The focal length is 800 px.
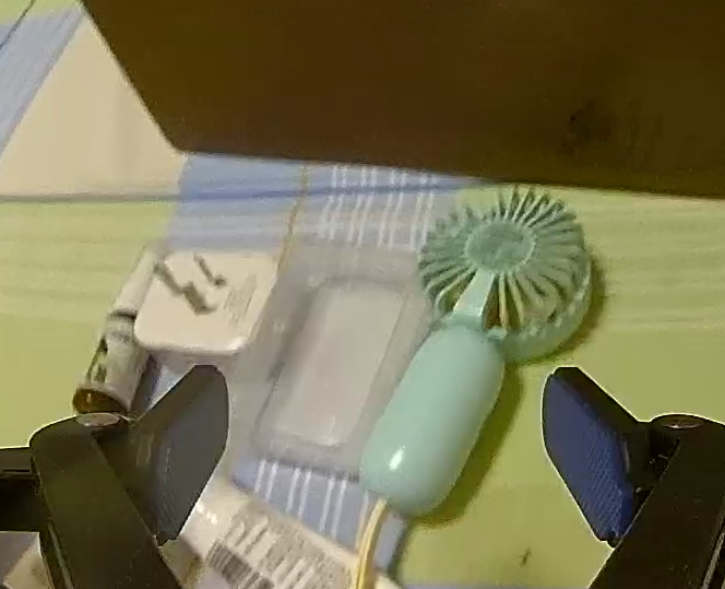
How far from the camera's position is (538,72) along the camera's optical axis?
0.288 metres

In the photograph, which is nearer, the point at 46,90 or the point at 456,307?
the point at 456,307

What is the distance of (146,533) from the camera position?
0.245 feet

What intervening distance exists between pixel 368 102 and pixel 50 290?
19.1cm

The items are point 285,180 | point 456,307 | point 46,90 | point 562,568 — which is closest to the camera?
point 562,568

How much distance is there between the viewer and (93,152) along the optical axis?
0.448 metres

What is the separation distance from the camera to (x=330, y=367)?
0.327m

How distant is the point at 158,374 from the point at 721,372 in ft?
0.754

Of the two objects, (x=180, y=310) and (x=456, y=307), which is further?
(x=180, y=310)

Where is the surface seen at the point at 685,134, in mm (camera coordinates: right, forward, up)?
(123, 290, 59)

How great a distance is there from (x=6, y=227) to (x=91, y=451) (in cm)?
38.8

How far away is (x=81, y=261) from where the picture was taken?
40.3 cm

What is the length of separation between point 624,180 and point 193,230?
20.3 centimetres

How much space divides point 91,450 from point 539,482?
0.700ft

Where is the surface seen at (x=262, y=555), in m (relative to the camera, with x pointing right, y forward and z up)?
(-0.034, 0.269, -0.090)

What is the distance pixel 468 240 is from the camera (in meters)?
0.302

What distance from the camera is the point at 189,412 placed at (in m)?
0.117

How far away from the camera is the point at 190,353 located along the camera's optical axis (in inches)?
12.76

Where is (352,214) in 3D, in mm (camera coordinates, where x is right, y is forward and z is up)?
(-5, 371, 36)

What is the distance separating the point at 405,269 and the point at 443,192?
0.043m

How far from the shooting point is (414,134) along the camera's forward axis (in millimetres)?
348

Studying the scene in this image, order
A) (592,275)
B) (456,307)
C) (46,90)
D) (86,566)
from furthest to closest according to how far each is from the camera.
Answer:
(46,90) > (592,275) > (456,307) > (86,566)

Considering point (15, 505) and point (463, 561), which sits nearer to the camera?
point (15, 505)
